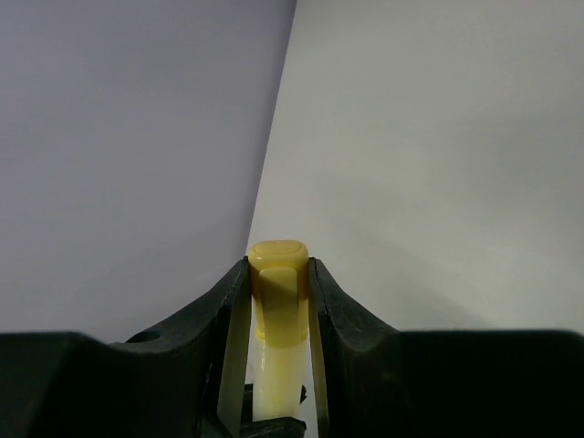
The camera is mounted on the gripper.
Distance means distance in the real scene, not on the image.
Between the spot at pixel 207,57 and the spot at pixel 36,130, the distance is 27 cm.
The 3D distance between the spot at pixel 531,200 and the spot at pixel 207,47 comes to 51 cm.
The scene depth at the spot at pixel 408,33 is 33 cm.
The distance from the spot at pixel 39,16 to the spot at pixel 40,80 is 8 cm.
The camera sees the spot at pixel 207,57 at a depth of 56 cm.
